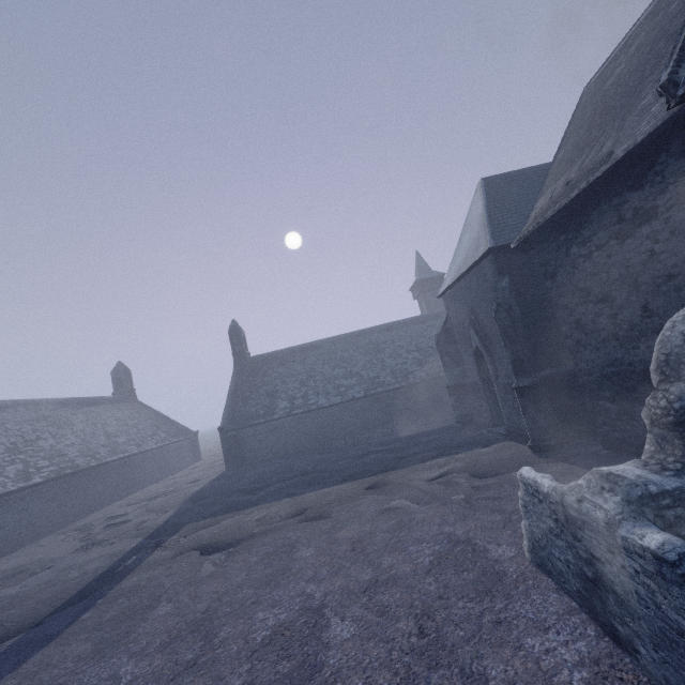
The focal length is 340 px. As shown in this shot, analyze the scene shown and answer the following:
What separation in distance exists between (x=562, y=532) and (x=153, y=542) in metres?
13.8

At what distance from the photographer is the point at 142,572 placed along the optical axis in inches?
399

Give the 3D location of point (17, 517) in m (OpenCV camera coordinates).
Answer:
(-17.01, 9.16, 17.94)

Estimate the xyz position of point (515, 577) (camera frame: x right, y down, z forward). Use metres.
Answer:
(2.90, 3.95, 5.75)

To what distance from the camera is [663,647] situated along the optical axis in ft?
10.8

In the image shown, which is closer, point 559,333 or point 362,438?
point 559,333

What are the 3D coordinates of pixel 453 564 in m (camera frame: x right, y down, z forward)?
(2.12, 4.26, 6.57)

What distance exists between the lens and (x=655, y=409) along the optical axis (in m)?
4.26

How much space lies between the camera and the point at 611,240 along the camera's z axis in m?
8.49

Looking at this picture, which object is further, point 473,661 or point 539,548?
point 539,548

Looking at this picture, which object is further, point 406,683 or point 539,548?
point 539,548

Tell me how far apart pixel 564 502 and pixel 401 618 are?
126 inches

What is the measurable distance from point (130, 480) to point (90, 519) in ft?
23.2

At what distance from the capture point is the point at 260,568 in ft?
27.6

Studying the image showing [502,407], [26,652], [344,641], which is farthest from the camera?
[502,407]

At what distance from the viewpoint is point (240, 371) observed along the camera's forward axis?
3250 centimetres

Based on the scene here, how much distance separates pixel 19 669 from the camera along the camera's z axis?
22.1 feet

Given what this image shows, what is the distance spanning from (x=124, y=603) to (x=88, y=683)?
9.48 ft

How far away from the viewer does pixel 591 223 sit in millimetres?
8961

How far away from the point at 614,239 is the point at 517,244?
3.63m

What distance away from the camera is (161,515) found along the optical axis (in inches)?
660

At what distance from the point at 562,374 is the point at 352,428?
55.8 ft

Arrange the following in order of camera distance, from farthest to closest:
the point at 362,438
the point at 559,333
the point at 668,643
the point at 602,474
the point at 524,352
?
the point at 362,438, the point at 559,333, the point at 524,352, the point at 602,474, the point at 668,643
